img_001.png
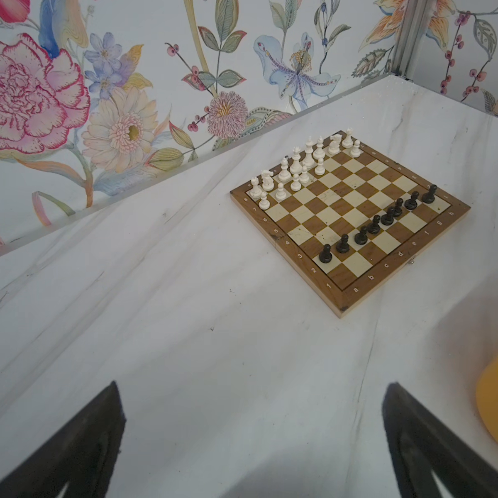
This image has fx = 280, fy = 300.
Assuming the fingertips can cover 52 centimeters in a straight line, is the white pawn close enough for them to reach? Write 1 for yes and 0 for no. 1
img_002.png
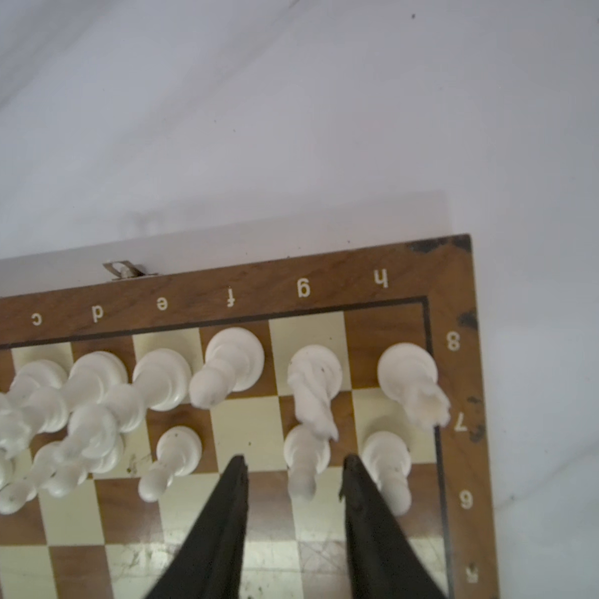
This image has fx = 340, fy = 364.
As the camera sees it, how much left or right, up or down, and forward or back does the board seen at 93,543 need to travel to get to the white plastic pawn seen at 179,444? 3.9 centimeters right; 4.4 centimeters up; 1.6 centimeters back
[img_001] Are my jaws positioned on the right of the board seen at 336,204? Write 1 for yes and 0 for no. 0
